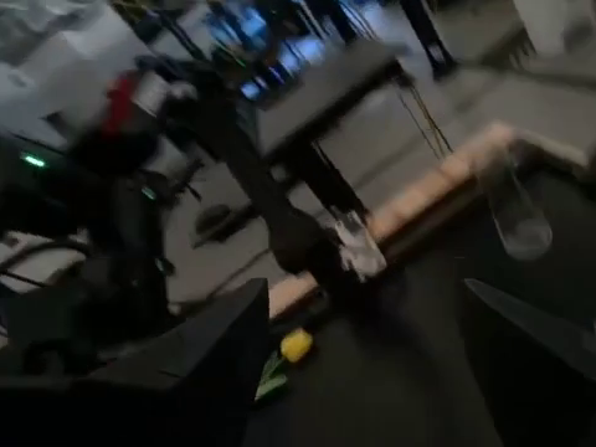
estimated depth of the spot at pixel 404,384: 0.472 meters
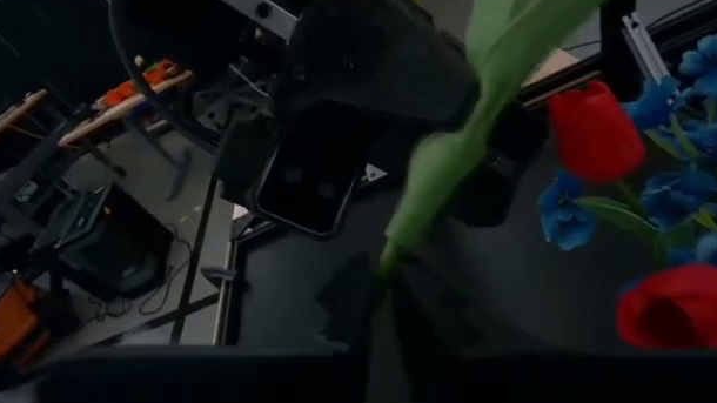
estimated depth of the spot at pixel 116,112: 2.679 meters
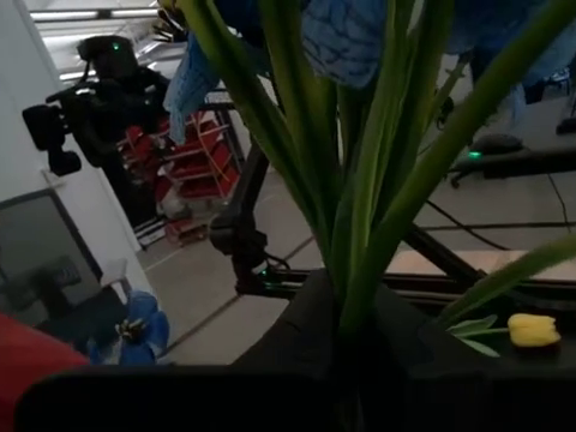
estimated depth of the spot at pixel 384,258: 0.075 meters
